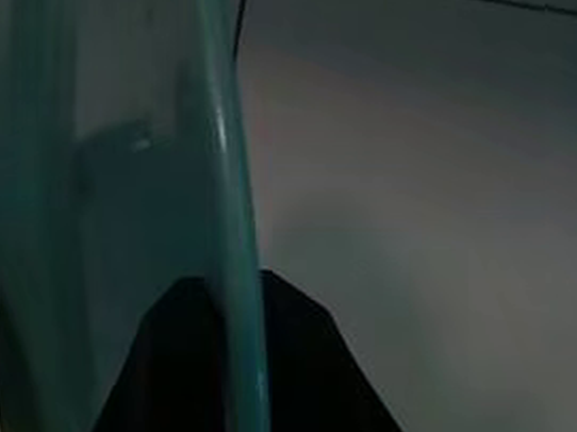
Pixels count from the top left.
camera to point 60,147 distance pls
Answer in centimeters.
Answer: 15.8 cm
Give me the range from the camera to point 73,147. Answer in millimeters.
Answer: 153 mm
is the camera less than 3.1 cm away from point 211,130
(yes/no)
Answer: no
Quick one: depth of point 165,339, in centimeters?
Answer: 8.1 cm
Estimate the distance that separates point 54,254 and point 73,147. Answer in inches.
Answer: 0.9 in
